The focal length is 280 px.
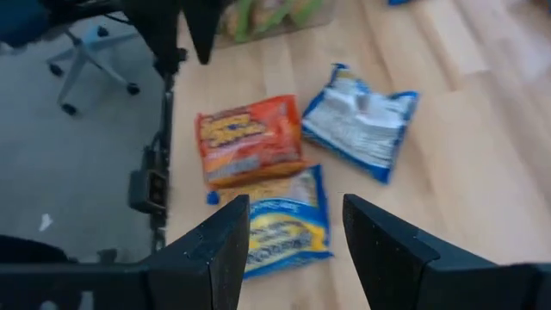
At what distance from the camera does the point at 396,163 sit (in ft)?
1.153

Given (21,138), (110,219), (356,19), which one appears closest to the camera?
(356,19)

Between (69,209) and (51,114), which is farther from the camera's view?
(51,114)

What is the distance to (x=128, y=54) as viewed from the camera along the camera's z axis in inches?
69.27

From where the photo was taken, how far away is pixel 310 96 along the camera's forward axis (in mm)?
413

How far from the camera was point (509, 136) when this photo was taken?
346 millimetres

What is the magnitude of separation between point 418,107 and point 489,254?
0.640 feet

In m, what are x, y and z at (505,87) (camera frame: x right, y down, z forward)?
(0.317, -0.095, 0.374)

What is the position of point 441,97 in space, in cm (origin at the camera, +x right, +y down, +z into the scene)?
(23.2, -8.2, 38.1)

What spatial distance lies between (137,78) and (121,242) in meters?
0.959

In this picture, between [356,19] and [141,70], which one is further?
[141,70]

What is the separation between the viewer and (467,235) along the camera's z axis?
30.6 centimetres

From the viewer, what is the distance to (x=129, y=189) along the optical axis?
0.330 m

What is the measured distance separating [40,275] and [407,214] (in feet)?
1.145

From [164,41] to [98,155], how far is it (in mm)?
1467

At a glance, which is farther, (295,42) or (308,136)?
(295,42)

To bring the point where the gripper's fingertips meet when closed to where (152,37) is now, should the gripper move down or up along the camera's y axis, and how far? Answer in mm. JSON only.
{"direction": "up", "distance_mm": 128}

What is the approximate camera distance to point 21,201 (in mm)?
1413

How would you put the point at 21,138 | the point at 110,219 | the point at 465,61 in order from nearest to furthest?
the point at 465,61
the point at 110,219
the point at 21,138

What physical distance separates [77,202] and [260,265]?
4.735 feet

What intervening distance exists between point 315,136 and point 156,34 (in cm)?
21.4

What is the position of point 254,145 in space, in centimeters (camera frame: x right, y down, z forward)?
(-2.3, -1.4, 34.5)

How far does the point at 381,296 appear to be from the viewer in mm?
77

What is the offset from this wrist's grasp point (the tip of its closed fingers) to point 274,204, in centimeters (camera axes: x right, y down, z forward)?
(-0.9, 3.3, 19.3)

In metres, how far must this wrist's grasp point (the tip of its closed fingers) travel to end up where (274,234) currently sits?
0.191

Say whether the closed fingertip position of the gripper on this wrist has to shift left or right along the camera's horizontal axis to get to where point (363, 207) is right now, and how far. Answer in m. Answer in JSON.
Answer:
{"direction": "right", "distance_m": 0.019}

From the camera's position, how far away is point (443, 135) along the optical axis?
35.8cm
